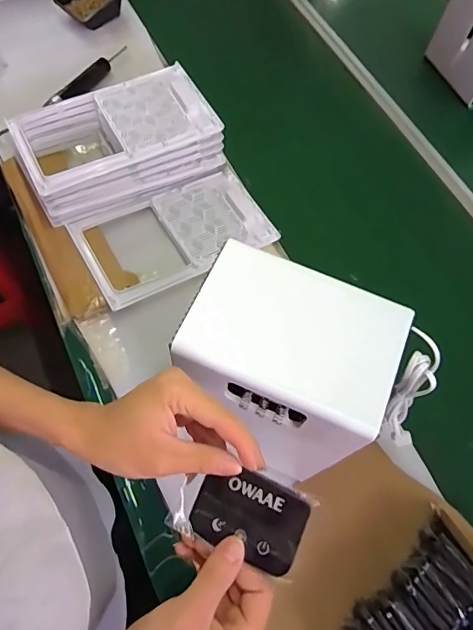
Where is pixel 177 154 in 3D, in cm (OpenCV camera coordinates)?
(-11.0, -29.8, 85.8)

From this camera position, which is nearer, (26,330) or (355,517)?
(355,517)

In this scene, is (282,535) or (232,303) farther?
(232,303)

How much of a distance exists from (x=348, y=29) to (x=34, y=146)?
4.206 ft

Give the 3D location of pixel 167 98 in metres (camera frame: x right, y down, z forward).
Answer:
(-0.131, -0.414, 0.883)

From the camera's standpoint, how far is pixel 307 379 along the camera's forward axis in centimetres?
42.9

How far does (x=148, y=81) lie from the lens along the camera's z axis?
35.51 inches

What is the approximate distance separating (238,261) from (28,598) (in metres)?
0.320

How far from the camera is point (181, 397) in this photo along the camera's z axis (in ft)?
1.109

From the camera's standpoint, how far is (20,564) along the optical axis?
0.922 feet

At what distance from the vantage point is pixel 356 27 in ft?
5.325

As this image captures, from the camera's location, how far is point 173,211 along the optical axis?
0.896 meters

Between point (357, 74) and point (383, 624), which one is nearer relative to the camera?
point (383, 624)

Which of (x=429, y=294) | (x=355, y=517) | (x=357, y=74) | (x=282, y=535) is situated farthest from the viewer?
(x=357, y=74)

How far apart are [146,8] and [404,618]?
5.867 ft

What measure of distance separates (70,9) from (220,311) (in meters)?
1.120

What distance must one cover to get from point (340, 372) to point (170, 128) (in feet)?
2.023

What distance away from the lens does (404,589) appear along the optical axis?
61.1cm

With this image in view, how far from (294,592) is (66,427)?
1.725 ft

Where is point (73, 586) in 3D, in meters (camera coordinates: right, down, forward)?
(-0.112, 0.186, 0.317)

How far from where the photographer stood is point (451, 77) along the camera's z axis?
116.0cm

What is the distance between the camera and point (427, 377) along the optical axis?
19.67 inches

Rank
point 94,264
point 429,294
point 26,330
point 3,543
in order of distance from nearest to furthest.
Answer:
point 3,543 → point 94,264 → point 429,294 → point 26,330
